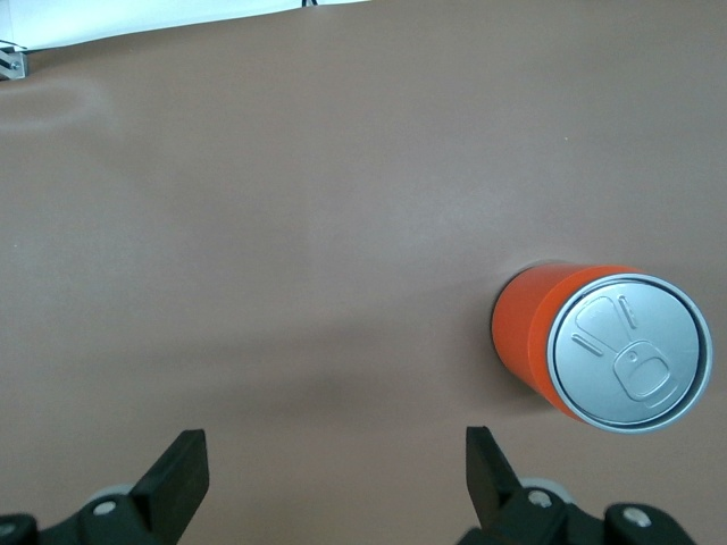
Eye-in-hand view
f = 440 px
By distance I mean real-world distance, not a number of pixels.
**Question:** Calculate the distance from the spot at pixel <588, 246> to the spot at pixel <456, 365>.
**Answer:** 0.259 m.

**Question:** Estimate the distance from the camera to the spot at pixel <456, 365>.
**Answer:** 0.655 m.

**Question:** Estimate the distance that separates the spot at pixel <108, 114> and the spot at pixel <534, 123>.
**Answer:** 0.638 m.

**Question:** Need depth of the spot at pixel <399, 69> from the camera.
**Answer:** 0.639 m.

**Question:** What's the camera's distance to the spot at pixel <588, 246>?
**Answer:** 0.637 m.

